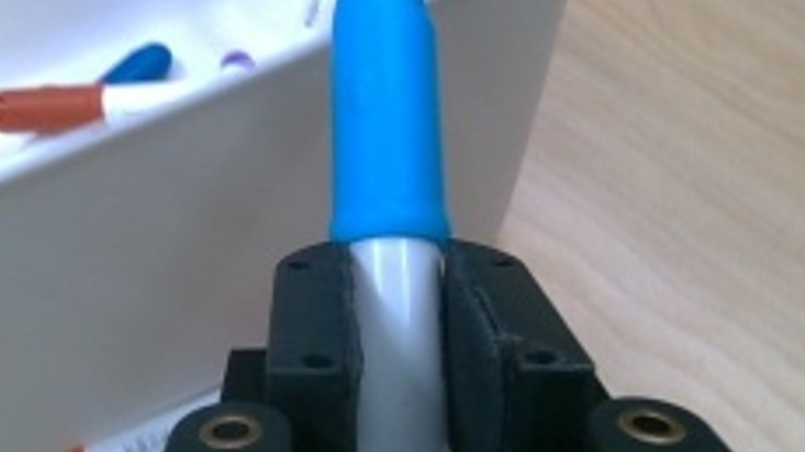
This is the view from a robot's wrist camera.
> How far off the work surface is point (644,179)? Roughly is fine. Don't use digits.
zero centimetres
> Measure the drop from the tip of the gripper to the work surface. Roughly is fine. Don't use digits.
fourteen centimetres
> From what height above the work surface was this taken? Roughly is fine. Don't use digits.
twenty-four centimetres
